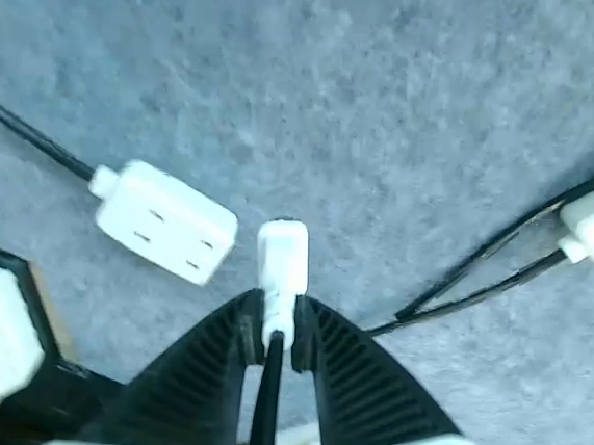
Next, the distance between the white two-prong plug at (x=282, y=256) and the white outlet socket at (x=163, y=220). Answer in inches.
Answer:
2.7
What's the depth of the white outlet socket at (x=163, y=220) in this frame? Answer in inches.
Answer:
7.2
Please determine how far apart point (x=294, y=152) and point (x=146, y=384) are. Answer in inches.
Answer:
4.6
What's the 3D distance point (x=118, y=348) to point (x=401, y=437)? Answer in inches.
Answer:
7.6
Guess how far point (x=450, y=139) is from the lens. Answer in inches.
Answer:
7.2
Would you say the white two-prong plug at (x=282, y=256) lies more than 8 inches from where the camera is? Reply YES or NO.
Answer:
NO
what is distance of point (x=578, y=120) to the camera
Answer in inches.
Answer:
7.0
